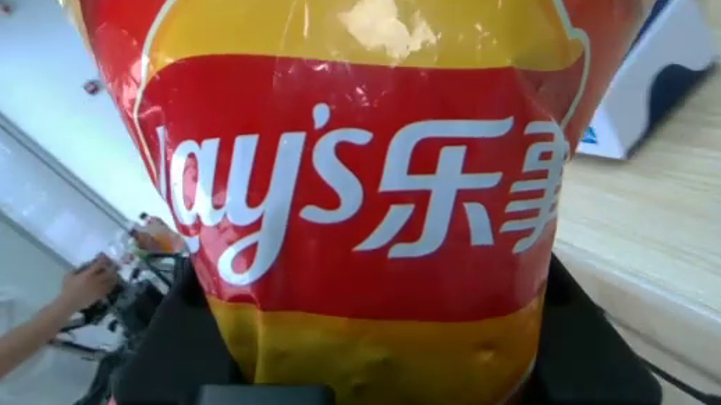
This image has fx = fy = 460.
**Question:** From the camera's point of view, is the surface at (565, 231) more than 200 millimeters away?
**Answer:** Yes

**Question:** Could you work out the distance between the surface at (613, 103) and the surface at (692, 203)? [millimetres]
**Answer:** 80 millimeters

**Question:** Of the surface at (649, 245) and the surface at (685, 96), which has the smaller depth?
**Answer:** The surface at (649, 245)

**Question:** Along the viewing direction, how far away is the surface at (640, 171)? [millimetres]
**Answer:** 336 millimeters

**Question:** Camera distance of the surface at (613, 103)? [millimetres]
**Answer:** 323 millimeters

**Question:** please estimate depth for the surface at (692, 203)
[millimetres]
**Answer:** 295 millimeters

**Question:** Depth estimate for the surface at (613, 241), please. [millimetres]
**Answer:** 315 millimeters

